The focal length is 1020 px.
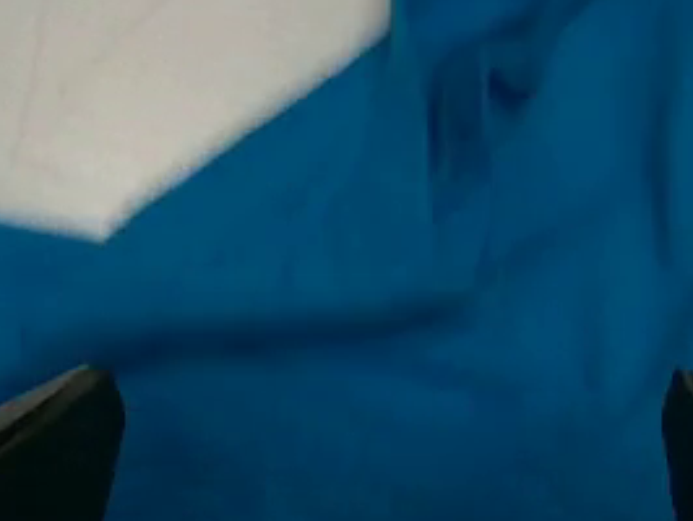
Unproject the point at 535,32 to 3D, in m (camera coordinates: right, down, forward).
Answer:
(0.045, -0.054, 0.240)

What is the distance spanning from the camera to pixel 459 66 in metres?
0.237

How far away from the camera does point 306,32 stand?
241mm

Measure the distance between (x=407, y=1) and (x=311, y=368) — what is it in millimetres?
89

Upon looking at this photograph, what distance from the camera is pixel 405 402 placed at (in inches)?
8.82

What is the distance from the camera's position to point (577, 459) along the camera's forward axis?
0.734 feet

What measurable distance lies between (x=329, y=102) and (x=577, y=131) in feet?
0.190

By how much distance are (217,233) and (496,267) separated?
62 millimetres

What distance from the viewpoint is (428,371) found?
225 mm

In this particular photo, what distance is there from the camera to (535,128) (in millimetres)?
235

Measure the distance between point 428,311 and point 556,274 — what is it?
0.031m

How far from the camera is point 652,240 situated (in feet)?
0.765

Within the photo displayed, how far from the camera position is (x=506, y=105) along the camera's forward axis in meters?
0.236

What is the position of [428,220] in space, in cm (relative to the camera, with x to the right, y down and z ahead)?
(1.9, -0.9, 22.8)

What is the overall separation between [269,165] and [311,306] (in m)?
0.033

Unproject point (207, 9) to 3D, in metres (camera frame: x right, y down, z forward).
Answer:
(-0.032, -0.058, 0.241)

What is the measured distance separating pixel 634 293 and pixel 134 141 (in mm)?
119

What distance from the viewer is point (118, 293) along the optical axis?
0.737 ft
